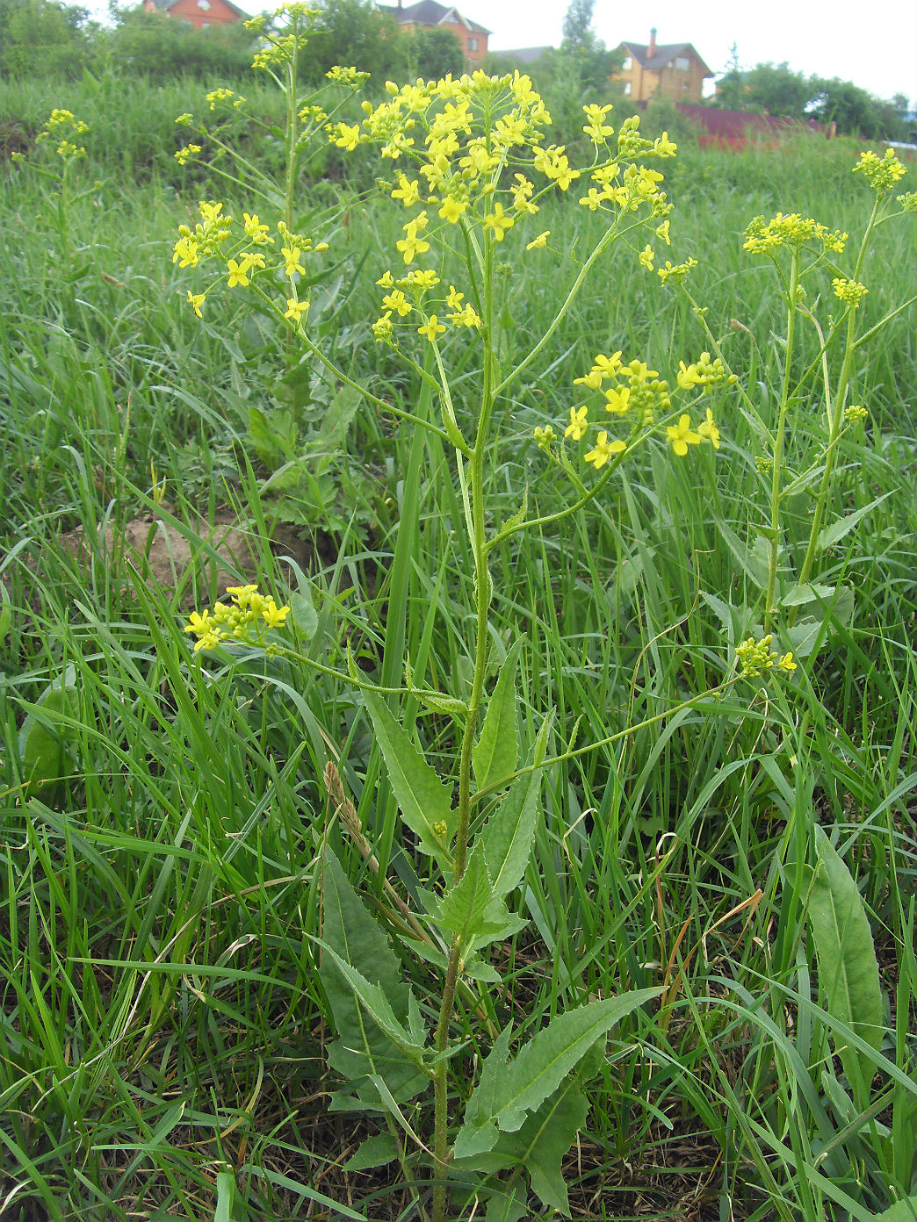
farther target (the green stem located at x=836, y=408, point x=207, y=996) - The green stem located at x=836, y=408.
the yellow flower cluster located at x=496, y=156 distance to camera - 60 centimeters.
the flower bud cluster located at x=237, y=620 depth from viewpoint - 60 centimeters.
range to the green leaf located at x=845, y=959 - 66 centimeters.
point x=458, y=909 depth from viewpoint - 59 centimeters.
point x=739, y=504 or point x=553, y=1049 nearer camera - Point x=553, y=1049.
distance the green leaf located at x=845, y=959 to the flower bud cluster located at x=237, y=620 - 42 centimeters.
